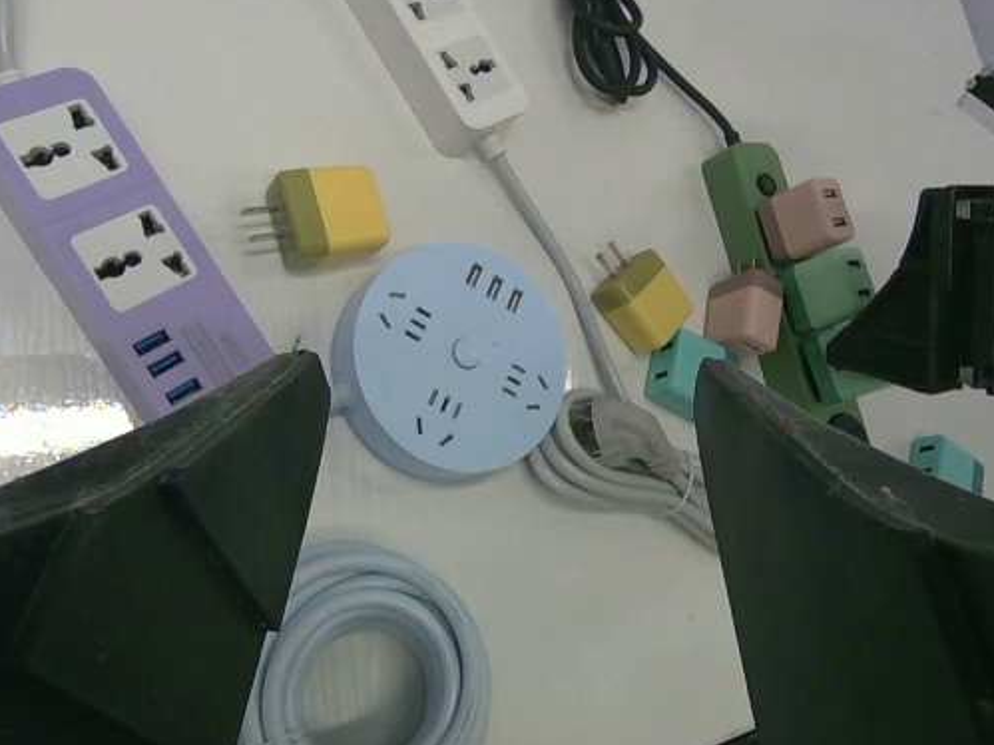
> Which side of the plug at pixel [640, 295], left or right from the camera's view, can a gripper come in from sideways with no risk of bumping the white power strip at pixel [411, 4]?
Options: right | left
right
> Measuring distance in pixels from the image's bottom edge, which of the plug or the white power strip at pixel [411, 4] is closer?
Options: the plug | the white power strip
the plug
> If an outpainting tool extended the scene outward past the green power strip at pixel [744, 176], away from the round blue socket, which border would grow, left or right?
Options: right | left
right
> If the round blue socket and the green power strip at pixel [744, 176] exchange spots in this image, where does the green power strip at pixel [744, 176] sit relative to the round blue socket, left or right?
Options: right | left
left
